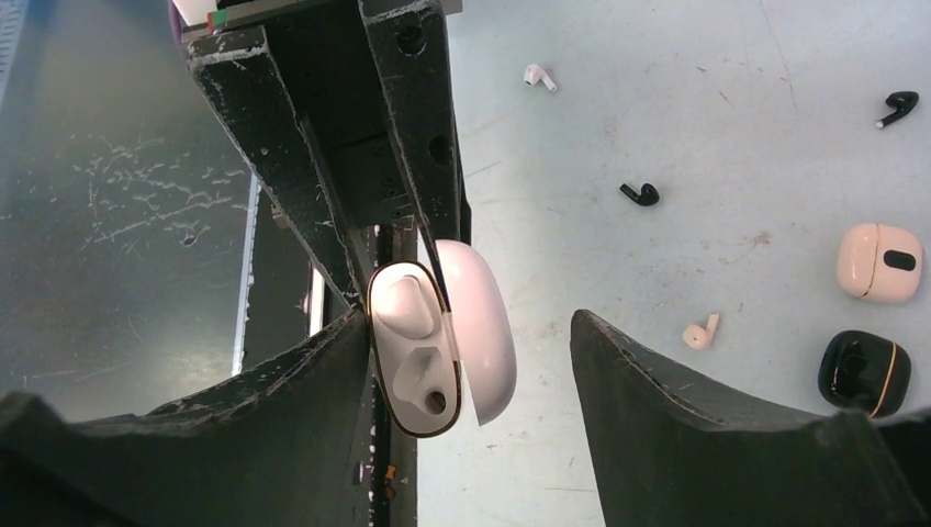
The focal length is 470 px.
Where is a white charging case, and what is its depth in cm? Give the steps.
Location: (428, 335)
Edges: (424, 266), (458, 413)
Apparent size = sqrt((458 - 424)^2 + (413 - 266)^2) = 151 px
True size: about 4.4 cm
Depth = focal length * true size / apparent size = 470 * 4.4 / 151 = 13.7 cm
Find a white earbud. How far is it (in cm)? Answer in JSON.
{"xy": [699, 335], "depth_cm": 32.9}
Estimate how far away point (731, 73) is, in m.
0.39
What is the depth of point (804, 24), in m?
0.39
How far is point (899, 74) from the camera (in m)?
0.36
